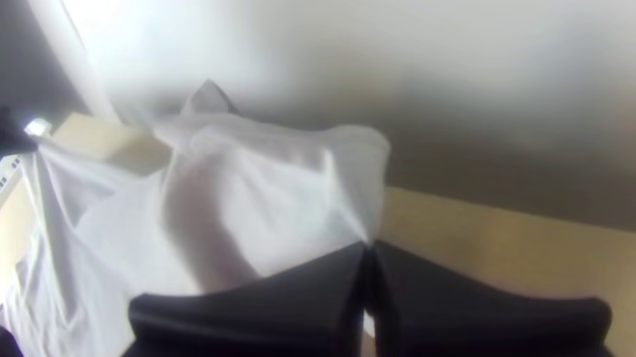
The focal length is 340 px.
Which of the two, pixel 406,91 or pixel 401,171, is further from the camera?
Pixel 401,171
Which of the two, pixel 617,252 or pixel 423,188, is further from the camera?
Pixel 423,188
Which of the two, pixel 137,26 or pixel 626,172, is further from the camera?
Pixel 137,26
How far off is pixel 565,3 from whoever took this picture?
Approx. 24.3 centimeters
